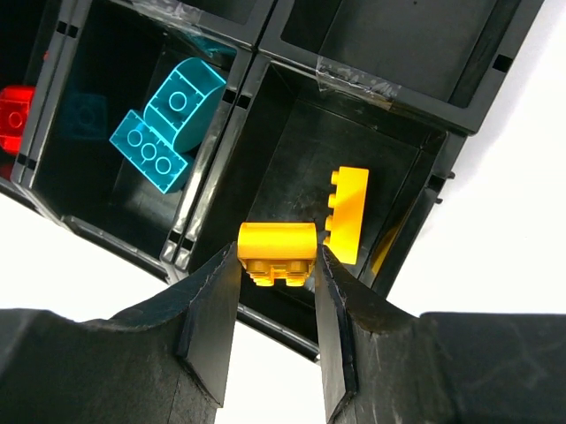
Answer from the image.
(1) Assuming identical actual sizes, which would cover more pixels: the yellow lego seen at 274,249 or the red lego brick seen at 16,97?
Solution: The yellow lego
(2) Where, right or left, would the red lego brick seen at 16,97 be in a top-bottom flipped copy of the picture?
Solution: Left
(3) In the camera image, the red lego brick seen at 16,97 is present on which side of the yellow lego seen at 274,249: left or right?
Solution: Left
